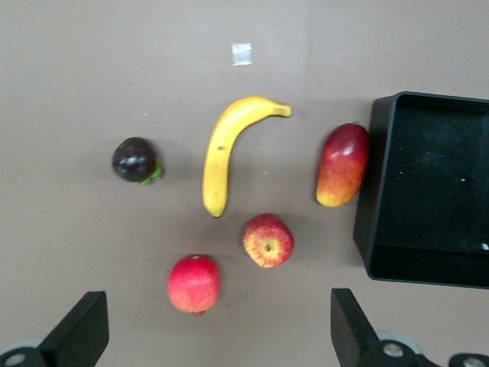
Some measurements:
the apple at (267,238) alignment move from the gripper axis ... Right: 3.9 cm, down: 8.1 cm.
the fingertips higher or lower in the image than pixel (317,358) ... Higher.
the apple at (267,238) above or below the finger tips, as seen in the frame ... Above.
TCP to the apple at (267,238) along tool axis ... 34.5 cm.
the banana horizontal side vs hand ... Right.
